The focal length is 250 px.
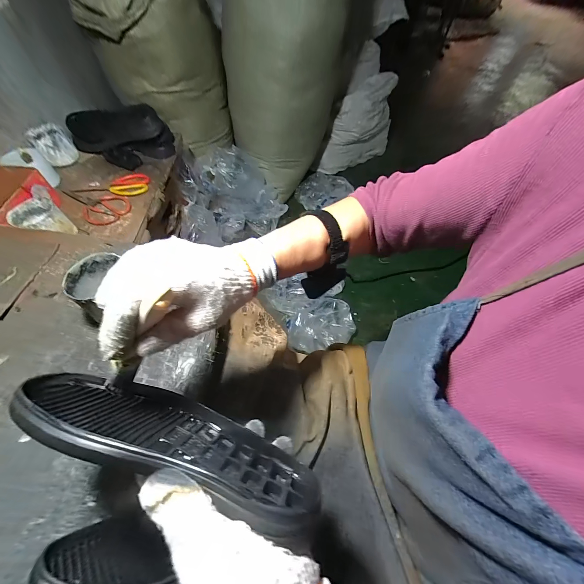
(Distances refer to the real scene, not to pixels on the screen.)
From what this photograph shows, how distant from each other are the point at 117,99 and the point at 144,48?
36.3 centimetres

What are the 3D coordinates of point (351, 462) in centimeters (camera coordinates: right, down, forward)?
(9.2, 26.2, 38.6)

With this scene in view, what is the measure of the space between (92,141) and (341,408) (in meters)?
1.11

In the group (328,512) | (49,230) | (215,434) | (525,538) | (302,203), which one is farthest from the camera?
(302,203)

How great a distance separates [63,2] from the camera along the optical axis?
80.1 centimetres

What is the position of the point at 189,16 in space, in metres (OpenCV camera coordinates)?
(-0.387, -1.043, 0.947)

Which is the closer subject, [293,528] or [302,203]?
[293,528]

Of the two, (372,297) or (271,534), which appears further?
(372,297)

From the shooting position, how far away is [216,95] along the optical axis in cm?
115.3

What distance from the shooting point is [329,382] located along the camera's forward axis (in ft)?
1.35

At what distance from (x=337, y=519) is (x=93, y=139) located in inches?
47.33

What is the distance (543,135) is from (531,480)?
8.94 inches

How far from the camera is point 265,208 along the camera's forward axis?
4.403 ft

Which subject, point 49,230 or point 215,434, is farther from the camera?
point 49,230

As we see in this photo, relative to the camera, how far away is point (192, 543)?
153mm

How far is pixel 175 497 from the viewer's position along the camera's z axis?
164 millimetres

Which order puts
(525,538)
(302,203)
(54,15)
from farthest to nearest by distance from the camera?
(302,203)
(54,15)
(525,538)

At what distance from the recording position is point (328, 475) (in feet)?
1.27

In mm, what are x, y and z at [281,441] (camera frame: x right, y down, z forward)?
(-10, 150, 251)

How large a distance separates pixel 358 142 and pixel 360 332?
1.29 meters

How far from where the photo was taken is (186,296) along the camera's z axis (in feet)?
0.69

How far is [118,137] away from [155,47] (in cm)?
36.8

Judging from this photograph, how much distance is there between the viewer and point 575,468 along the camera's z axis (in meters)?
0.14
